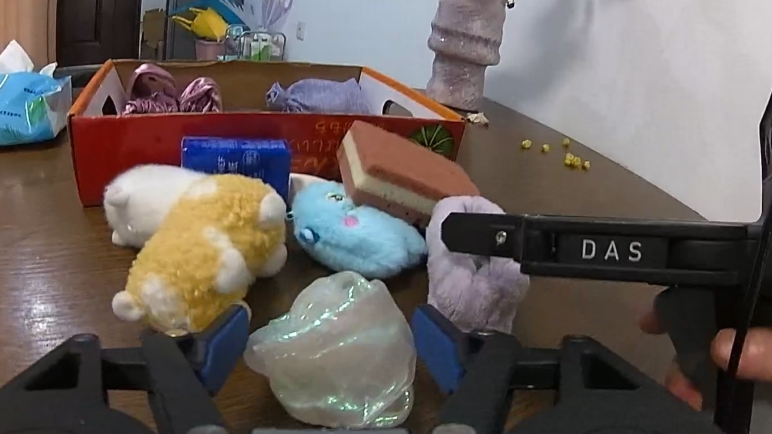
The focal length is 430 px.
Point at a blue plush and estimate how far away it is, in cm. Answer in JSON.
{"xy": [345, 236], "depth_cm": 24.1}
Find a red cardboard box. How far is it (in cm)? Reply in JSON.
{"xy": [109, 144], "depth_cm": 26.4}
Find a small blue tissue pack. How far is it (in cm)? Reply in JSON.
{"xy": [260, 159], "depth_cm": 27.8}
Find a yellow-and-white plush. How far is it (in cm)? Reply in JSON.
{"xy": [220, 241], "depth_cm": 18.4}
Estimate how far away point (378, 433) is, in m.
0.061
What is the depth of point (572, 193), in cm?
45.4
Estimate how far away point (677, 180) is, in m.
0.535
